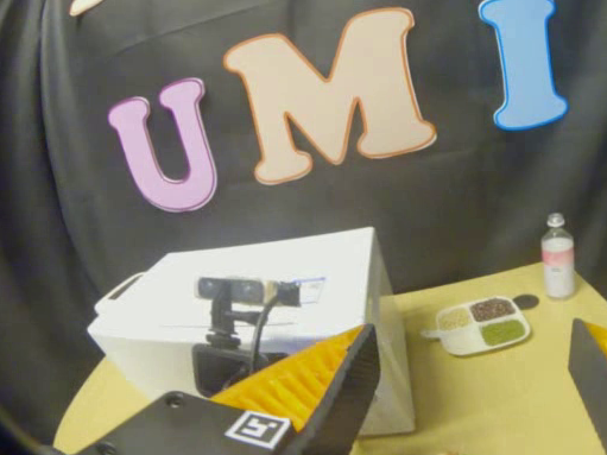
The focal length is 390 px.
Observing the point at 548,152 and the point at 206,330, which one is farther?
the point at 548,152

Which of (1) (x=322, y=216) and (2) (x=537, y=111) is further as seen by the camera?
(1) (x=322, y=216)

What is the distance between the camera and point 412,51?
0.61 m

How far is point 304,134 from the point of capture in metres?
0.72

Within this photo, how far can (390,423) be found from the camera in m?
0.44

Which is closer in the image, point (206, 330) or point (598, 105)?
point (206, 330)

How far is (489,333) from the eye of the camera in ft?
1.94

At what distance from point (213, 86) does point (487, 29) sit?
0.56m

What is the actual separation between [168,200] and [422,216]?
1.932 ft

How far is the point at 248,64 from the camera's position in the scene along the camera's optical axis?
0.69 m

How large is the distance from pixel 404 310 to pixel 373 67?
55.1cm

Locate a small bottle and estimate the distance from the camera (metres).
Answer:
(557, 257), 0.563 metres

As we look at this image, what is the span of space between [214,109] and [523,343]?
30.07 inches

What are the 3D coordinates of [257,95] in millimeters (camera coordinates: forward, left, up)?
(713, 107, 278)

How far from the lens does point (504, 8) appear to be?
52.8 cm

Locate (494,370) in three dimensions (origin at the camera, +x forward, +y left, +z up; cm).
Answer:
(52.0, -27.4, -27.1)

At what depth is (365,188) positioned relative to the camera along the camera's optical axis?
746mm

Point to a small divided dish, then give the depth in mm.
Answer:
(486, 324), 614 mm

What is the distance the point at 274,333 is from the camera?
41.6cm
